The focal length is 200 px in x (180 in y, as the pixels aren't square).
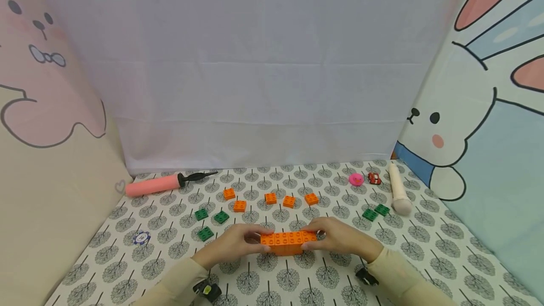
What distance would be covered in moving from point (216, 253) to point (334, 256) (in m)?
0.279

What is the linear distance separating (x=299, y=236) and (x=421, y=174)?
50.8cm

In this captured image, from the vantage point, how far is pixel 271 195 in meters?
0.628

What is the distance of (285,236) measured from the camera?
466 millimetres

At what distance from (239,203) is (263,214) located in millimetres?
81

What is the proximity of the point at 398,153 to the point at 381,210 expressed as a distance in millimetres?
319

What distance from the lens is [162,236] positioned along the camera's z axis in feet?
1.769

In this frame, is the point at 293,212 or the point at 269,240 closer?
the point at 269,240

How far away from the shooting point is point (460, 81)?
1.750 feet

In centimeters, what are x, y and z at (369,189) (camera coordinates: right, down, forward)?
(31.2, 13.2, 65.8)

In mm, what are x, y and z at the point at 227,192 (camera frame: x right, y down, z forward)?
(-146, 141, 645)

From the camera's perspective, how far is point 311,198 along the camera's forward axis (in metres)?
0.612

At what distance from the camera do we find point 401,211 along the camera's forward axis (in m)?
0.562

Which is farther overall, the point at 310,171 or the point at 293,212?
the point at 310,171

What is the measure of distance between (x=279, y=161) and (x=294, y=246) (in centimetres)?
35.2

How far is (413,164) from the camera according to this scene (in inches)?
28.33

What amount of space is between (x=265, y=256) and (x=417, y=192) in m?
0.518

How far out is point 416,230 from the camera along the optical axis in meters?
0.535

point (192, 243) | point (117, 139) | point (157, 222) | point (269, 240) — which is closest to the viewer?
point (269, 240)

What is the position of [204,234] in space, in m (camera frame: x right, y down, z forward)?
(-0.181, 0.237, 0.531)

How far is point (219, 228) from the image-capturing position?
55.7 centimetres

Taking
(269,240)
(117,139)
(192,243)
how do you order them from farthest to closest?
(117,139)
(192,243)
(269,240)

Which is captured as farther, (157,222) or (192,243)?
(157,222)
